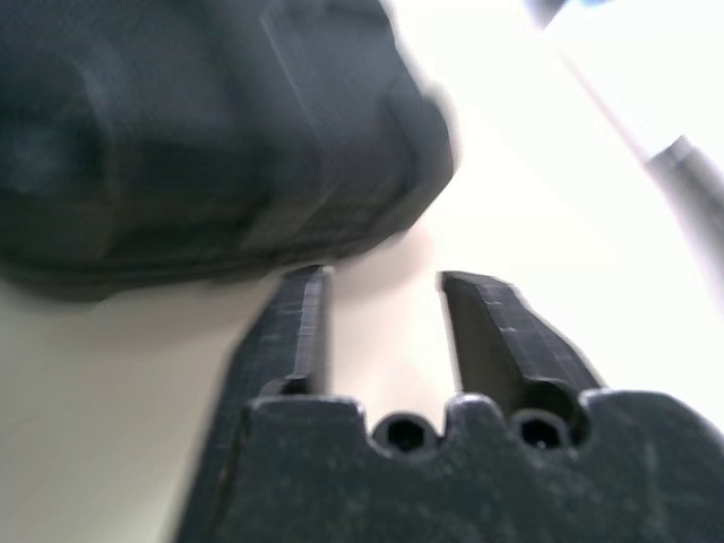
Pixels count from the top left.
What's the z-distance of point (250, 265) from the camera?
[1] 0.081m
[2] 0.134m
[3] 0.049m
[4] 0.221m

2

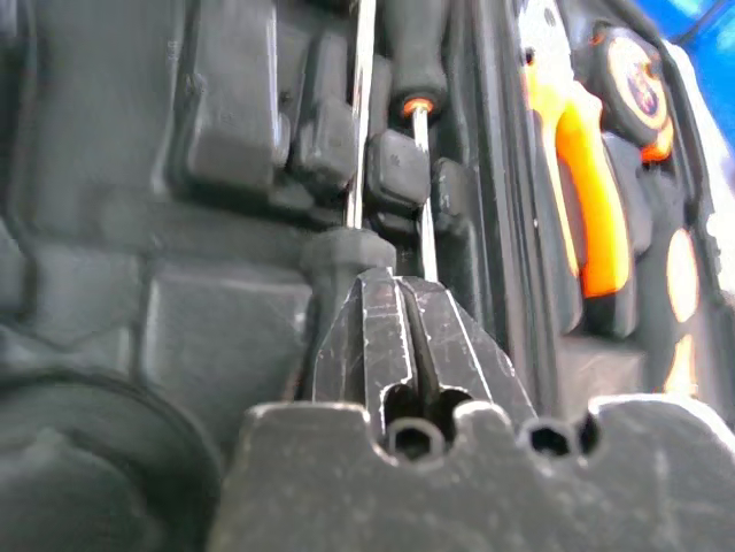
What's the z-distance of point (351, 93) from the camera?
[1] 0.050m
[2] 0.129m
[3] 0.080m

2

